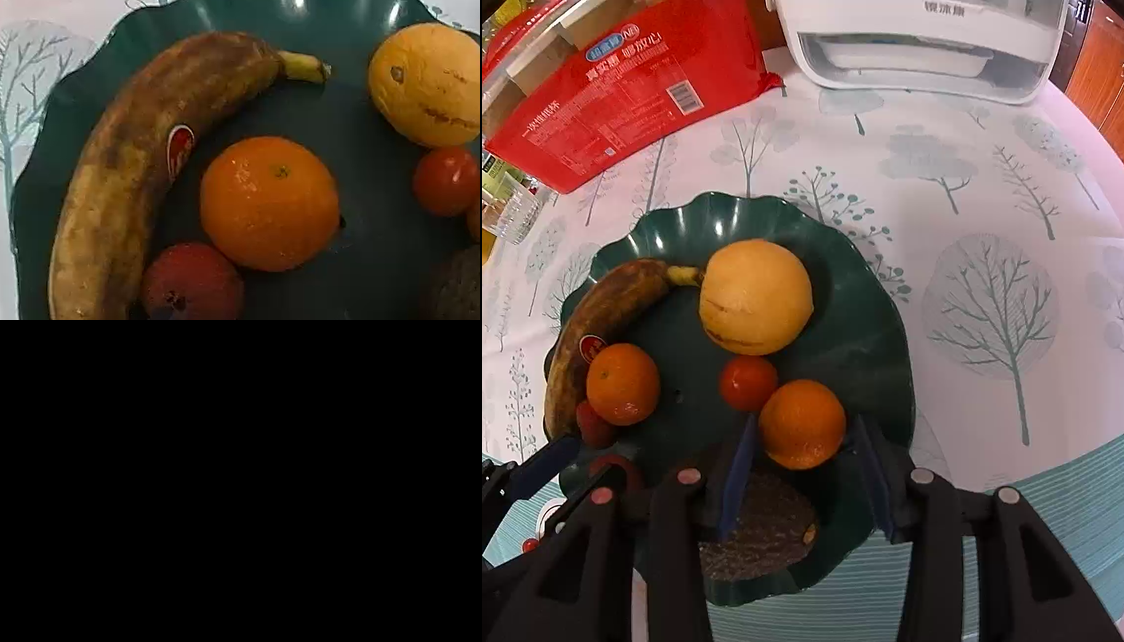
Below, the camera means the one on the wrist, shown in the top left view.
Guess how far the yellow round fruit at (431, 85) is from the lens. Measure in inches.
It's roughly 6.1 inches from the lens.
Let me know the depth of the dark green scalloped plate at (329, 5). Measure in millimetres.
Depth: 200 millimetres.
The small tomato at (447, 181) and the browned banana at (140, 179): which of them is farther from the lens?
Farther: the small tomato
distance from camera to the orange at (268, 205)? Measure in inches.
I'd say 5.4 inches.
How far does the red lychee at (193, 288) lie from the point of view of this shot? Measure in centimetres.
The camera is 13.4 centimetres from the red lychee at (193, 288).
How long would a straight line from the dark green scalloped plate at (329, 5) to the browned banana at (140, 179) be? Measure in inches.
I get 5.2 inches.
